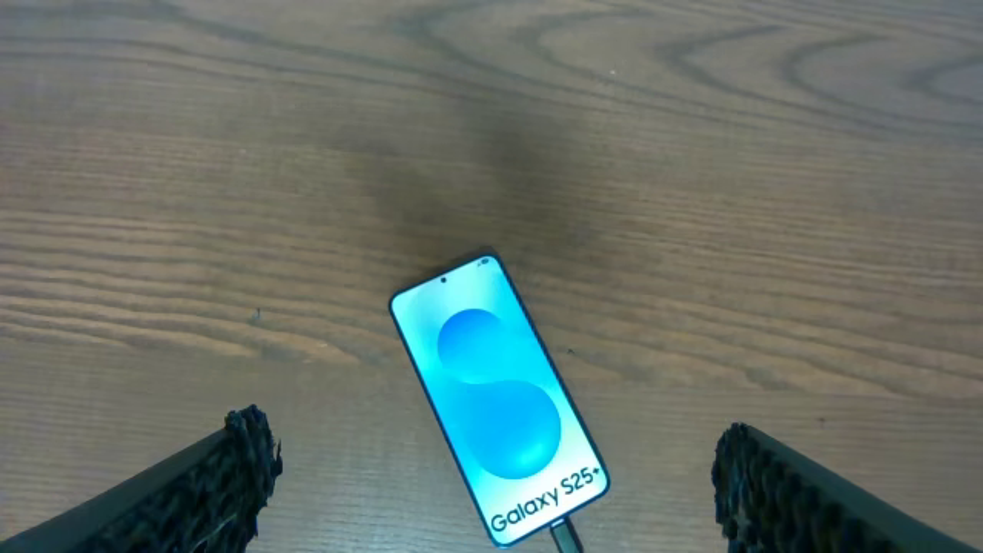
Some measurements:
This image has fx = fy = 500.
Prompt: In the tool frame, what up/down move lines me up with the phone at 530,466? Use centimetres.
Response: The up/down offset of the phone at 530,466 from the tool axis, in the gripper's own frame, is 14.8 centimetres down.

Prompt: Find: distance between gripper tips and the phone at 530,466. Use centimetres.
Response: The phone at 530,466 is located 20.1 centimetres from the end effector's fingertips.

